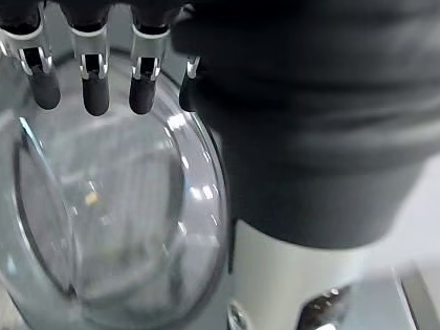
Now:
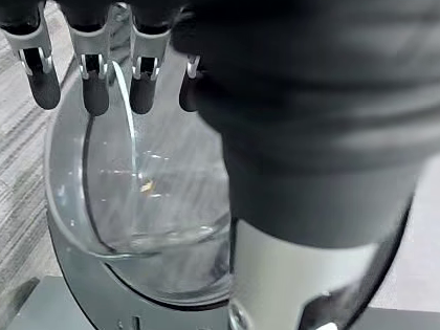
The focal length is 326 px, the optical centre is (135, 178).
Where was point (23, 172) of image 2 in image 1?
out of view
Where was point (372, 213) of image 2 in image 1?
on the gripper
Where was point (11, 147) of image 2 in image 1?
out of view
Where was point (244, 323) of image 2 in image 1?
on the gripper
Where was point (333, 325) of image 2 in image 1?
on the gripper
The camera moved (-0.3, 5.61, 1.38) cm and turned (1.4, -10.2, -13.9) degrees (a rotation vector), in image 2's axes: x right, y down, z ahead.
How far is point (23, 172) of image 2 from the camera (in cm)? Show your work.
Same point in image 1: out of view, so can't triangulate
Depth: about 72.0 cm
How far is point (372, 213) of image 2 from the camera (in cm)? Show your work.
Same point in image 1: it moves with the camera, so can't triangulate
Depth: about 6.2 cm
